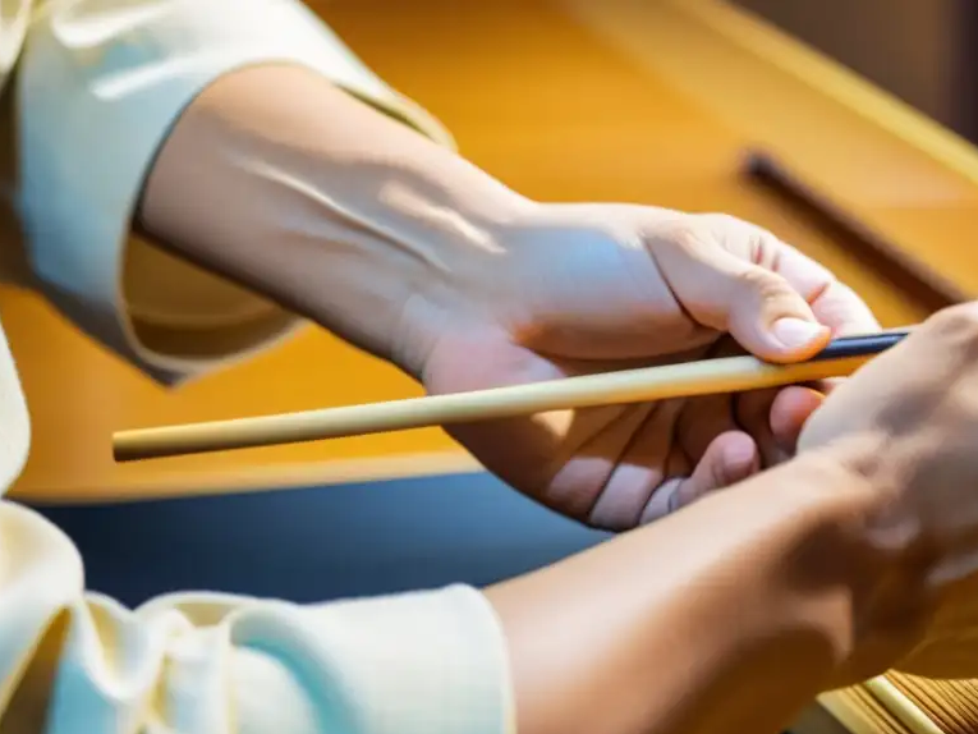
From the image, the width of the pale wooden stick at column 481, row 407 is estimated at 0.3 inches.
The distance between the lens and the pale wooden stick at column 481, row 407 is 29.8 inches.
